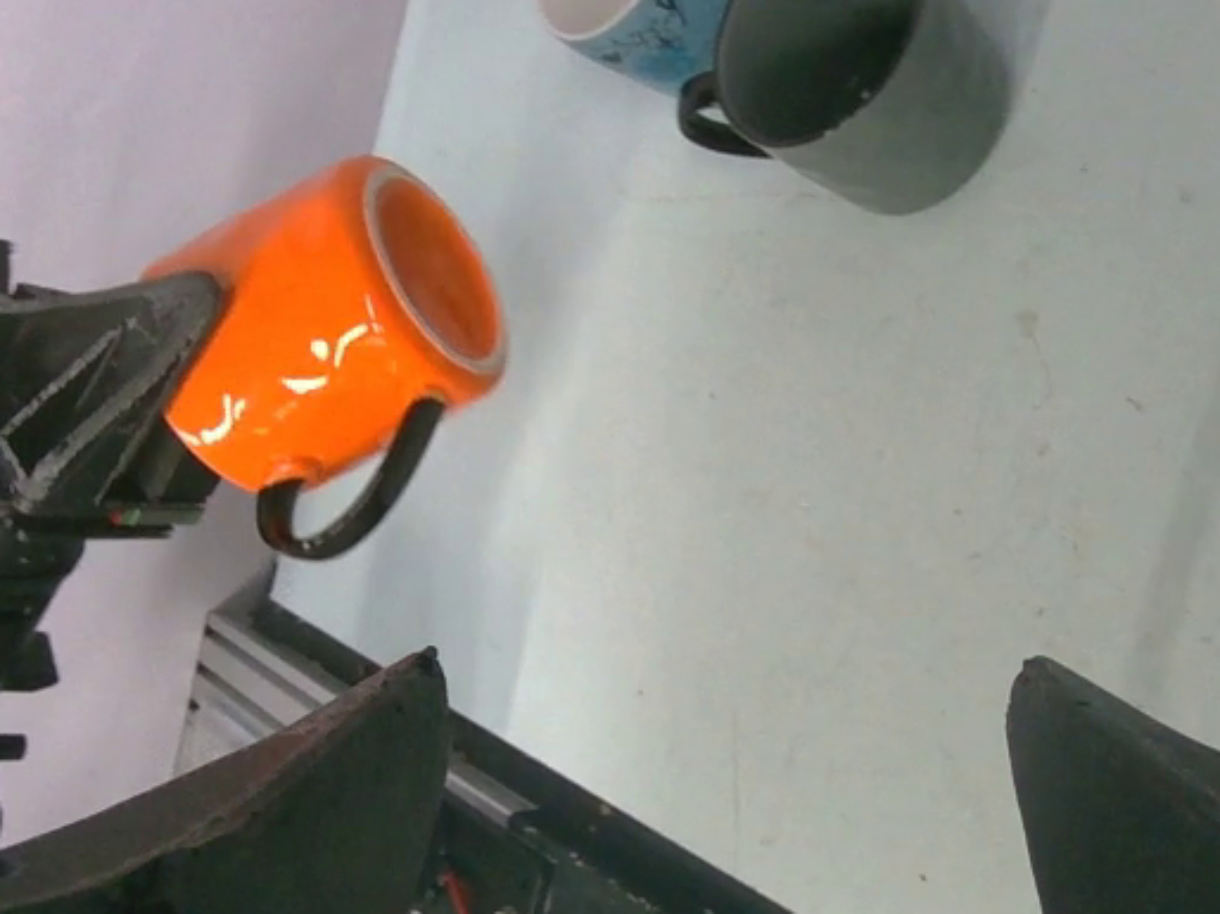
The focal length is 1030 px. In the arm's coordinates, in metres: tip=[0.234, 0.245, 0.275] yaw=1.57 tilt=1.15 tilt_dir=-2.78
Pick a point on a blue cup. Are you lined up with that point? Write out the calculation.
Blue cup: pixel (613, 39)
Spot straight below the gripper: (1198, 688)
Offset right in the picture ≈ -0.183 m
Offset up in the picture ≈ 0.262 m
Picture right, in the arm's axes = (cos(yaw), sin(yaw)) = (cos(1.57), sin(1.57)) = (0.001, 1.000)
Picture up, in the arm's axes = (-sin(yaw), cos(yaw)) = (-1.000, 0.001)
Move = offset right × picture right + offset up × picture up = -0.183 × (0.001, 1.000) + 0.262 × (-1.000, 0.001) = (-0.262, -0.183) m
New position = tip + move = (0.234, 0.245) + (-0.262, -0.183) = (-0.028, 0.062) m
Length of the move = √((-0.262)² + (-0.183)²) = 0.320 m
Lined up (within 0.02 m)? 0.320 ≥ 0.02, so no
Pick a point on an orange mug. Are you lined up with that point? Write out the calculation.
Orange mug: pixel (354, 345)
Spot straight below the gripper: (1198, 688)
Offset right in the picture ≈ -0.168 m
Offset up in the picture ≈ 0.097 m
Picture right, in the arm's axes = (cos(yaw), sin(yaw)) = (cos(1.57), sin(1.57)) = (0.001, 1.000)
Picture up, in the arm's axes = (-sin(yaw), cos(yaw)) = (-1.000, 0.001)
Move = offset right × picture right + offset up × picture up = -0.168 × (0.001, 1.000) + 0.097 × (-1.000, 0.001) = (-0.097, -0.168) m
New position = tip + move = (0.234, 0.245) + (-0.097, -0.168) = (0.137, 0.077) m
Length of the move = √((-0.097)² + (-0.168)²) = 0.194 m
Lined up (within 0.02 m)? 0.194 ≥ 0.02, so no
